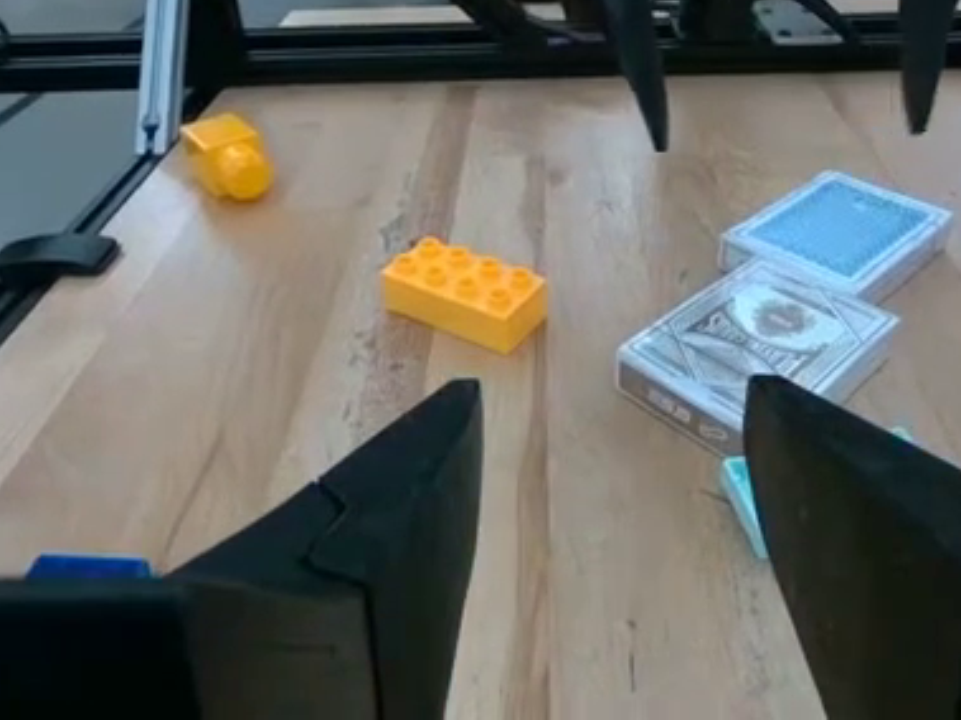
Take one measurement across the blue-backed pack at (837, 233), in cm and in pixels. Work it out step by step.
True size ≈ 8.5 cm
Opposite edges: (748, 215), (937, 253)
Size in pixels = √((937 - 748)² + (253 - 215)²) = 193 px
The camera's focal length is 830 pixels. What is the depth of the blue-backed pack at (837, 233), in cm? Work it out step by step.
Distance from the camera = focal length × true size / size in pixels = 830 × 8.5 / 193 = 36.6 cm
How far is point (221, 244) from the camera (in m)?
0.406
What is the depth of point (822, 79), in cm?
56.4
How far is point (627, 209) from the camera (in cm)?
42.4
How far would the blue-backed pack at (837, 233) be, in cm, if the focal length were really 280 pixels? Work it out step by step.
Distance from the camera = focal length × true size / size in pixels = 280 × 8.5 / 193 = 12.3 cm
